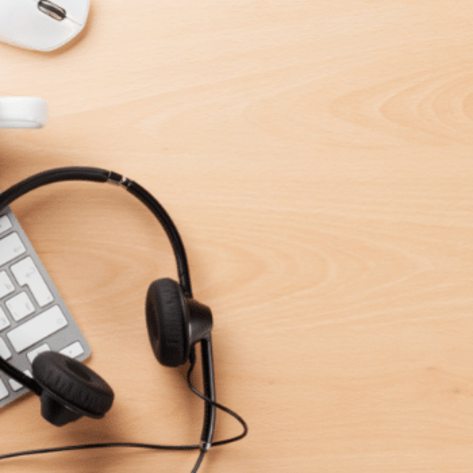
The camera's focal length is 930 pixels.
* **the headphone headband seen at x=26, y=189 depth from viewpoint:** 0.60 m.
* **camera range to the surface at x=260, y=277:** 0.64 m.
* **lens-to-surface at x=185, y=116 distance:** 0.63 m.
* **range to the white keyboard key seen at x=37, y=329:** 0.61 m.
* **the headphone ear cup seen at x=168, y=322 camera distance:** 0.57 m.
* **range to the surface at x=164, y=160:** 0.63 m.
